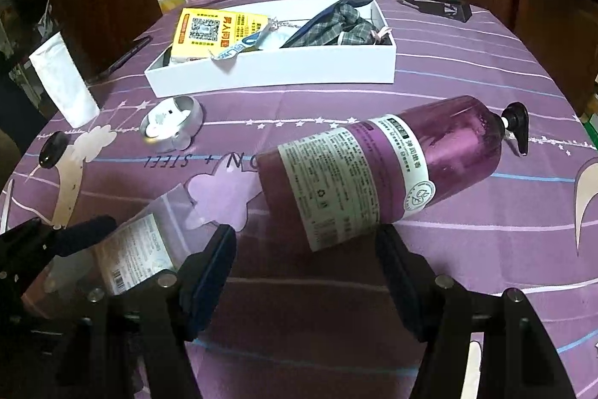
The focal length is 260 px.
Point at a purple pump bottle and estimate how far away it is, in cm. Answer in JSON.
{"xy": [385, 167], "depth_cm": 10.9}
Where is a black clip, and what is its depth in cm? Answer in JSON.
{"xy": [436, 4], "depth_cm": 35.7}
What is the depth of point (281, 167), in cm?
11.0
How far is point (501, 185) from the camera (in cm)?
14.8
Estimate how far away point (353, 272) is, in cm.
12.9
